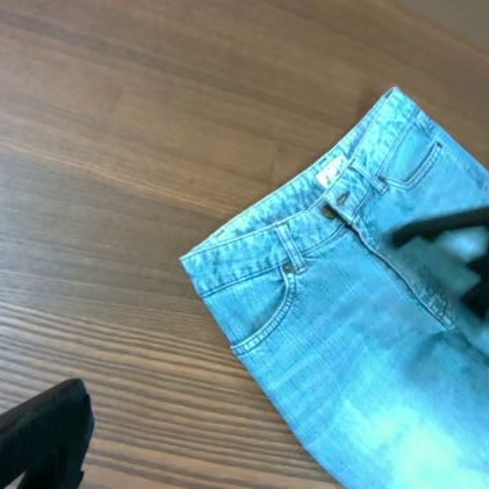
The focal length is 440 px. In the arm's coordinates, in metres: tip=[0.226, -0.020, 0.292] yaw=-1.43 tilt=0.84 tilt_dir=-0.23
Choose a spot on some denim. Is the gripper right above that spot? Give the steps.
Denim: pixel (390, 374)
Where the gripper would land: (167, 388)
Error right in the picture ≈ 0.218 m
Error up in the picture ≈ 0.017 m
Picture right, in the arm's axes = (cos(yaw), sin(yaw)) = (cos(-1.43), sin(-1.43)) = (0.140, -0.990)
Picture up, in the arm's axes = (-sin(yaw), cos(yaw)) = (0.990, 0.140)
Move = error right × picture right + error up × picture up = 0.218 × (0.140, -0.990) + 0.017 × (0.990, 0.140) = (0.047, -0.213) m
New position = tip + move = (0.226, -0.020) + (0.047, -0.213) = (0.273, -0.233) m
Distance to move = √(0.047² + (-0.213)²) = 0.218 m
Lined up (within 0.02 m)? 0.218 ≥ 0.02, so no
